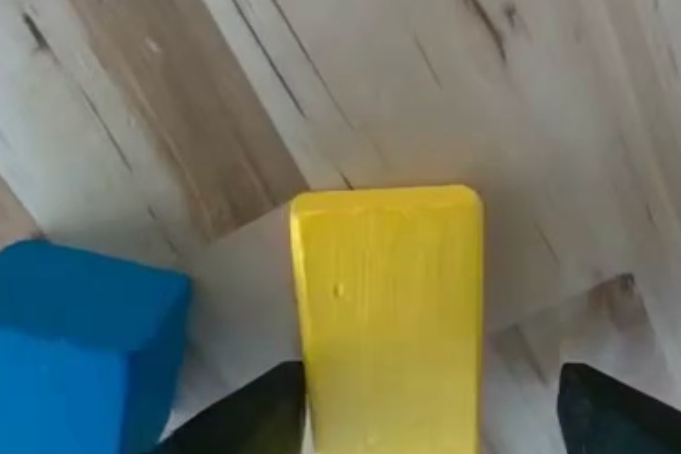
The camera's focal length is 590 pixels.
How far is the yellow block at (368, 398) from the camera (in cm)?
9.8
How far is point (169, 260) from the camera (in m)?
0.103
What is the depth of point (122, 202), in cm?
9.9
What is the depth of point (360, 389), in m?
0.097
